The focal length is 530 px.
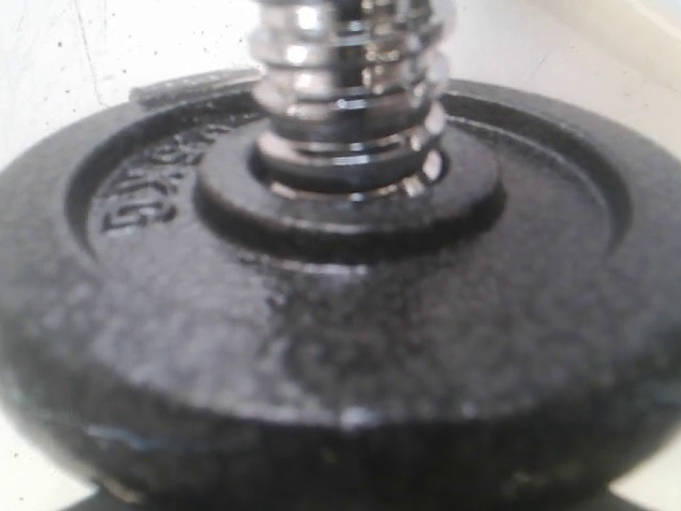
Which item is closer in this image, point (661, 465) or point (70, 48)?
point (70, 48)

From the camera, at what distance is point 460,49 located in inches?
6.69

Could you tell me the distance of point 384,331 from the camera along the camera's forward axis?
0.06 metres

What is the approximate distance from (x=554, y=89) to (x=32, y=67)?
16.4cm

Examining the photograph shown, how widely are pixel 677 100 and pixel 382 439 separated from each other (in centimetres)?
18.9

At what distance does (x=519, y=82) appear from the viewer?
175mm

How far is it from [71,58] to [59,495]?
140 millimetres

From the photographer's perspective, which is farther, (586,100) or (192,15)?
(586,100)

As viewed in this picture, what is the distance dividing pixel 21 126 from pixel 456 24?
5.36 inches

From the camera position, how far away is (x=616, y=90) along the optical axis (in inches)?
7.16

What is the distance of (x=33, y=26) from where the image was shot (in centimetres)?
14.9

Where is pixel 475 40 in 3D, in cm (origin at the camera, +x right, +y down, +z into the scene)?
(4.4, -7.0, 17.0)

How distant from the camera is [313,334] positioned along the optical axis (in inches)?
2.48

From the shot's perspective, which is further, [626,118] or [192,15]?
[626,118]

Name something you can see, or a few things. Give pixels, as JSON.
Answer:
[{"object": "threaded rod", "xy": [351, 93]}]

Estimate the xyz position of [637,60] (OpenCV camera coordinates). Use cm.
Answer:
(10.2, -6.7, 18.1)

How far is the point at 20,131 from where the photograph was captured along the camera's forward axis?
15.5 centimetres

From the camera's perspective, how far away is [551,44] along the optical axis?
175mm
